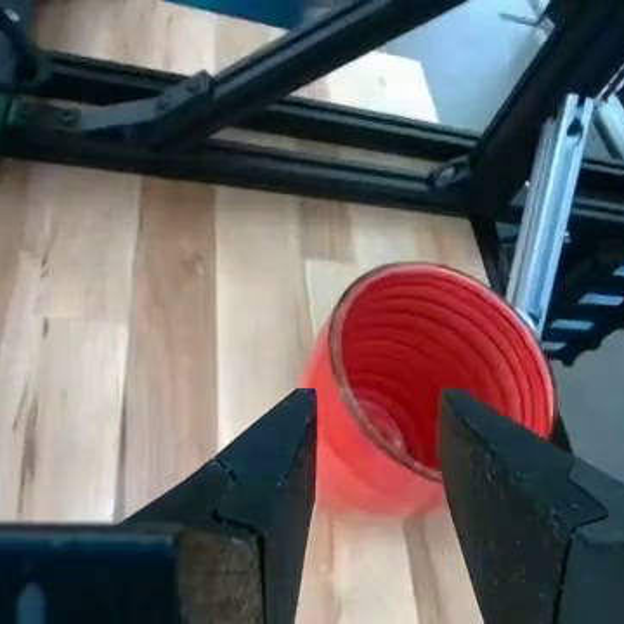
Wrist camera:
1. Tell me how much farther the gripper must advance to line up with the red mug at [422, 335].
12.3 cm.
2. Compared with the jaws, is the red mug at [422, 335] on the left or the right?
Right.
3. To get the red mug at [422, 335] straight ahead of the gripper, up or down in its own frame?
Down.
